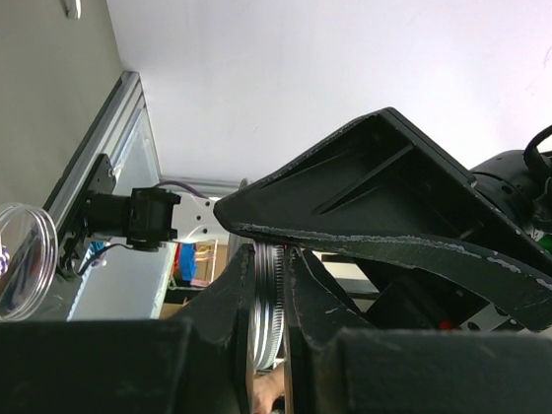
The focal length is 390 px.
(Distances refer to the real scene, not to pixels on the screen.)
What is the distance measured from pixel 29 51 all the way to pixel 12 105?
0.066 meters

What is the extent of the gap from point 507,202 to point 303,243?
4.71 inches

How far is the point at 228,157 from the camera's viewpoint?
0.883 m

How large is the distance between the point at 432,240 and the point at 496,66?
2.250 feet

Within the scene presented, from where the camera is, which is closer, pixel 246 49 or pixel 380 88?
pixel 246 49

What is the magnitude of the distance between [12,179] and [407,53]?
626 mm

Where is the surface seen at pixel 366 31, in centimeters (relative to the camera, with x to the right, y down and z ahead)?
(15.1, -29.6, 64.5)

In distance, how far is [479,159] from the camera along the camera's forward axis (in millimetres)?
850

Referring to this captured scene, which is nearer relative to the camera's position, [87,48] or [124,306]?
[87,48]

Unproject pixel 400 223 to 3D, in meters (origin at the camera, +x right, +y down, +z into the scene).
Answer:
(0.051, 0.007, 0.157)

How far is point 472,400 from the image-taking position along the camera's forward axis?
0.030 metres

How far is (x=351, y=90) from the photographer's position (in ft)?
2.406

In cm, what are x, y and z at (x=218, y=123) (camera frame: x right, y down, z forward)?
(-12.2, -17.6, 81.0)

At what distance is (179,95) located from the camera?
2.494ft

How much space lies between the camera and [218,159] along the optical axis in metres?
0.891

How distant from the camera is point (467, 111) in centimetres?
75.6

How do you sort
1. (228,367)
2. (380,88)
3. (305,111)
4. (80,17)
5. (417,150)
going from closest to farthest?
(228,367)
(417,150)
(80,17)
(380,88)
(305,111)

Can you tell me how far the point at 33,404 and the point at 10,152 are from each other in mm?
444

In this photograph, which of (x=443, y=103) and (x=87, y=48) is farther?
(x=443, y=103)

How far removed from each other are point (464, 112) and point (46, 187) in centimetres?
73.4

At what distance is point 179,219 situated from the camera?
518 mm

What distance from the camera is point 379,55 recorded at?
67.8 centimetres

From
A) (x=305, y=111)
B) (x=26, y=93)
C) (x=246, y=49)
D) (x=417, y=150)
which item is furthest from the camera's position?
(x=305, y=111)
